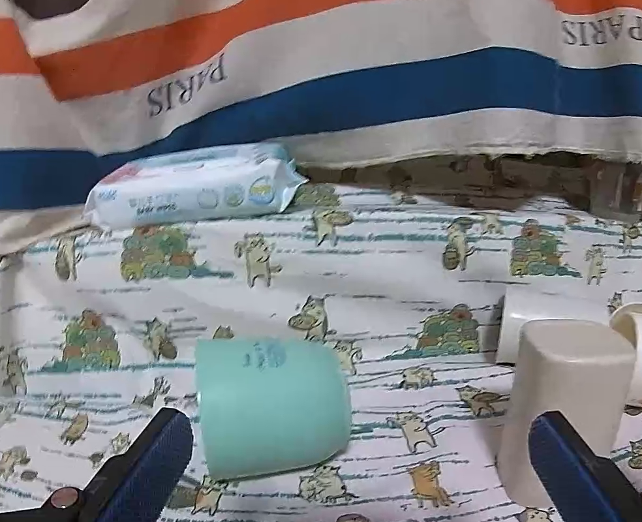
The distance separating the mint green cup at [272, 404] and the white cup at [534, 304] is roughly 0.269 m.
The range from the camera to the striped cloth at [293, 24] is 0.381 m.
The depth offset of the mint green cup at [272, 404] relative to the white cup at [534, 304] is -0.133 m.
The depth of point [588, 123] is 0.395 m.
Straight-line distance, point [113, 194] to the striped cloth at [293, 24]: 0.254 m.
